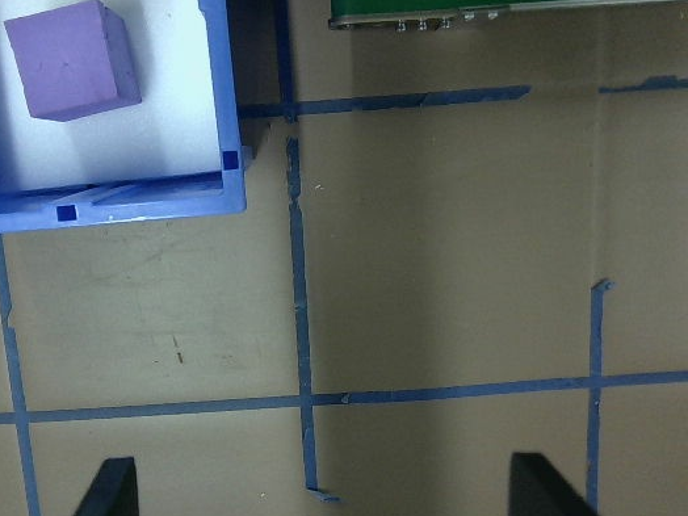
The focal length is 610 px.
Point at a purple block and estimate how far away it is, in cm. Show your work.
Location: (71, 47)
Endpoints: (19, 75), (128, 48)
Apparent size = √((128 - 19)² + (75 - 48)²) = 112 px
Actual size ≈ 7.2 cm
Distance from the camera = focal length · actual size / apparent size = 610 · 7.2 / 112 = 39.2 cm
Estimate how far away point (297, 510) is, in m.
0.52
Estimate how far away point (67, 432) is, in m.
0.52
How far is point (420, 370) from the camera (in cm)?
49.8
